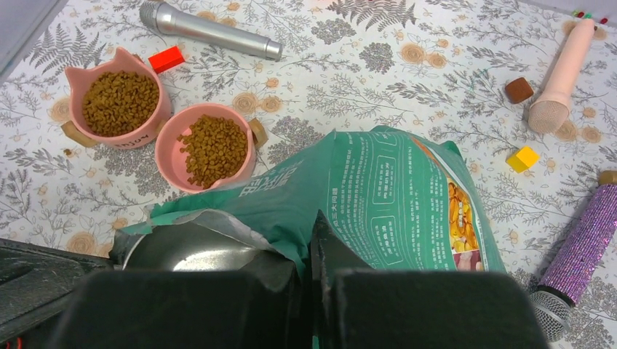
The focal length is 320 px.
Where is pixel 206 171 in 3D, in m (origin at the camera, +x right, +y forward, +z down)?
(-0.140, 0.417, -0.008)

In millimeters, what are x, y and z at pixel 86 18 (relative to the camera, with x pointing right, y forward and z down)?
(-389, 539, -277)

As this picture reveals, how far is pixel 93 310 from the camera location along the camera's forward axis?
3.1cm

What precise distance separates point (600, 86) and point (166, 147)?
68.1 cm

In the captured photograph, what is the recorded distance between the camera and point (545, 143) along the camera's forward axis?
476 mm

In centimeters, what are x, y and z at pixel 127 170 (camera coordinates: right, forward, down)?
(-26.8, 45.5, -1.1)

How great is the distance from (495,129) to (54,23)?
75.2cm

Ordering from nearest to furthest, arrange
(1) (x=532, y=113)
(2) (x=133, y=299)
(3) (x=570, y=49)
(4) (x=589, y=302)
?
(2) (x=133, y=299) → (4) (x=589, y=302) → (1) (x=532, y=113) → (3) (x=570, y=49)

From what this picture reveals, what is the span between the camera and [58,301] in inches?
6.08

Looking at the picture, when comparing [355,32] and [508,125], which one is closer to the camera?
[508,125]

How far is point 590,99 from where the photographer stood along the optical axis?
1.641ft

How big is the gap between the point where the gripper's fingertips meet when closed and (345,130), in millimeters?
345

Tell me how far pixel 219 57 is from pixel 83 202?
0.30 m

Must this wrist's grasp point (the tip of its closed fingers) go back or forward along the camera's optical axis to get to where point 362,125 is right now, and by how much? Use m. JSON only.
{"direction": "forward", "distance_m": 0.332}

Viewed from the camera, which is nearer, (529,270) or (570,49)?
(529,270)

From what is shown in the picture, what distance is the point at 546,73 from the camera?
51.5cm

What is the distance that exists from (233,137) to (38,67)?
14.44 inches

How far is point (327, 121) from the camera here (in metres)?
0.48

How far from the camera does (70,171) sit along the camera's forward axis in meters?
0.46

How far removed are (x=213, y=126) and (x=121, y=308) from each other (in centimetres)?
42.7

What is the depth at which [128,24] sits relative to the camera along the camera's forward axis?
536 mm

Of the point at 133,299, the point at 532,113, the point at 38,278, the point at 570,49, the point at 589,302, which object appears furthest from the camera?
the point at 570,49

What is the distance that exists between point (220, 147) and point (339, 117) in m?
0.18

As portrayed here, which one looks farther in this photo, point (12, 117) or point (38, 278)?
point (12, 117)

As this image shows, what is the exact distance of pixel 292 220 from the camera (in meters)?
0.11

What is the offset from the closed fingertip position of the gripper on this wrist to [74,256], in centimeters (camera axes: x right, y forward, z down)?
(-12.4, 1.4, 2.3)

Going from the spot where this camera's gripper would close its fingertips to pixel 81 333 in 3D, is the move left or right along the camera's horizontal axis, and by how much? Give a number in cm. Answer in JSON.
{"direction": "left", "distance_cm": 2.1}
